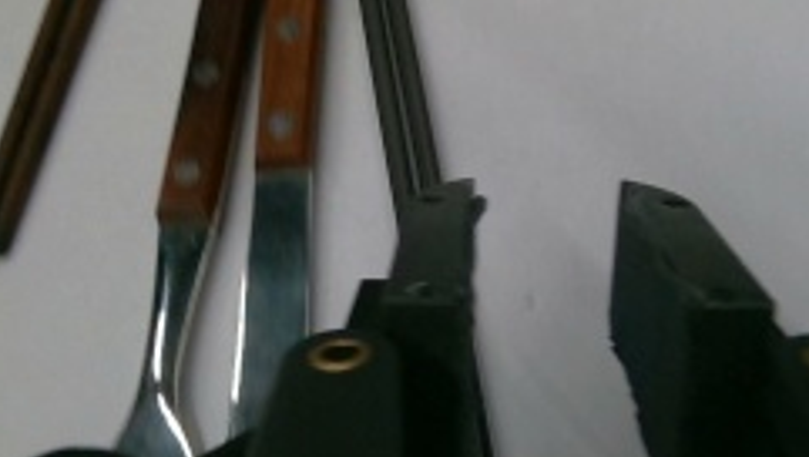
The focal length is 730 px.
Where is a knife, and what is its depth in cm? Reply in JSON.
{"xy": [273, 324], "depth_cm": 14.7}
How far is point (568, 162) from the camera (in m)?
0.159
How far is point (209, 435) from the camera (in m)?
0.138
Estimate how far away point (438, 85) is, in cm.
17.3
